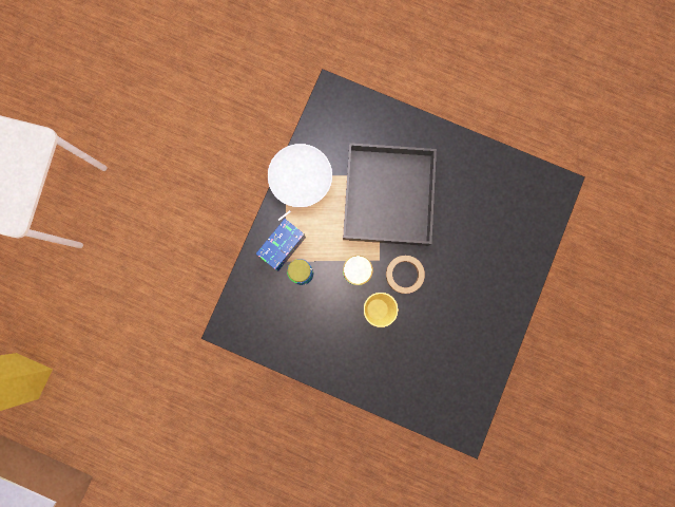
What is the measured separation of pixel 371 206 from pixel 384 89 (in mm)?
1180

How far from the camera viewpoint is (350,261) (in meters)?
1.437

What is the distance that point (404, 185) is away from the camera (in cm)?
149.4

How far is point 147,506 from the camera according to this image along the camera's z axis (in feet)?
7.389

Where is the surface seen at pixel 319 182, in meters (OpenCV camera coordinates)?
(-0.054, -0.209, 1.489)

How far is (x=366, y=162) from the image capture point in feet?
4.922

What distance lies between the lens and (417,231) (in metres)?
1.480

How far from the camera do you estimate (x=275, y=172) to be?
1.478m

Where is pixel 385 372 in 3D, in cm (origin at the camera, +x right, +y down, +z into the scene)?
(13.6, 33.6, 144.1)

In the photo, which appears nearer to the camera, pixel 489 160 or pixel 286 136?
pixel 489 160

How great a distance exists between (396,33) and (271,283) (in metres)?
1.622

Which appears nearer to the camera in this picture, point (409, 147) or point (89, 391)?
point (409, 147)

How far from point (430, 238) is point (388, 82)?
1296 mm

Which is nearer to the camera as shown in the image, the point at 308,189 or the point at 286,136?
the point at 308,189

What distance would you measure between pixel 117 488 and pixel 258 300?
4.673 feet

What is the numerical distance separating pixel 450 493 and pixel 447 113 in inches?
68.98

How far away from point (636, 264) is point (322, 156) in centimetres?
173.7

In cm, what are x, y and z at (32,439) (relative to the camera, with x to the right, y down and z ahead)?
(-136.9, 83.5, 227.9)

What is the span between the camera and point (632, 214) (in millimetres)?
2402

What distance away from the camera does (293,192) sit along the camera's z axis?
58.57 inches

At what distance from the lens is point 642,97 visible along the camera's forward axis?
2463 mm
